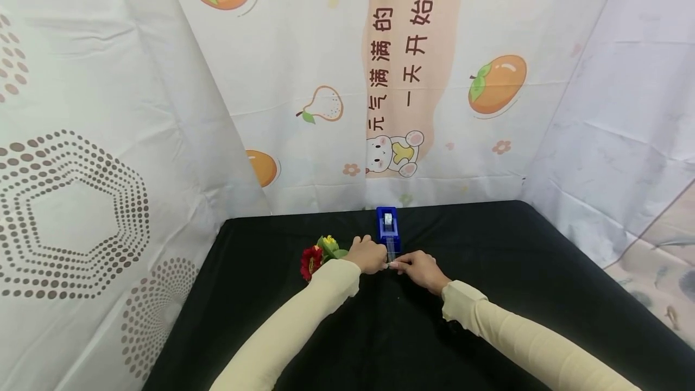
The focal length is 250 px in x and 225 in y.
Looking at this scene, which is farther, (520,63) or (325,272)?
(520,63)

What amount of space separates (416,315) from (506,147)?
56.9 cm

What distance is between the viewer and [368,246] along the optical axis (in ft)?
1.825

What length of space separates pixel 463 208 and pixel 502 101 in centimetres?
39.6

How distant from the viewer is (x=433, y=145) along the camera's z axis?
0.698 m

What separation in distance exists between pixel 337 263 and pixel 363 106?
1.369 feet

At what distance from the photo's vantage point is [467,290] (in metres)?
0.441

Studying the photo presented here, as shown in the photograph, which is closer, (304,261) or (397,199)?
(304,261)

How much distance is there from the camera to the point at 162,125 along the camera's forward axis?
23.01 inches

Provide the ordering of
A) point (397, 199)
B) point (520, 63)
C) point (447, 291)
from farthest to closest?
point (397, 199) > point (520, 63) > point (447, 291)

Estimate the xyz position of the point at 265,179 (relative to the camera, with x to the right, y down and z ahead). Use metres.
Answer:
(-0.225, -0.051, 0.732)

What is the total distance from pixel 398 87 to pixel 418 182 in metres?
0.323

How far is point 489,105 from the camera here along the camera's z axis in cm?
65.1

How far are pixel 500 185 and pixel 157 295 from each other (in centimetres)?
97.9

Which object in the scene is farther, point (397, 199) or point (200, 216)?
point (397, 199)

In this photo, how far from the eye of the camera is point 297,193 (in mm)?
821

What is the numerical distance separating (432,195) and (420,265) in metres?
0.359

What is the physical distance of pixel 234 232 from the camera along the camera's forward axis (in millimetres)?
795

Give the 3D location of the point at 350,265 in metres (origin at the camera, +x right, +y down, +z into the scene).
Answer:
(0.014, 0.142, 0.457)

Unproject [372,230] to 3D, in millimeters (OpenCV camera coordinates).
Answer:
(95, 128, 814)

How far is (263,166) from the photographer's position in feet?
2.318

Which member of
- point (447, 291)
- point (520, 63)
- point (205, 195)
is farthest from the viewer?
point (205, 195)

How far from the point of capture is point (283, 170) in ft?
2.514
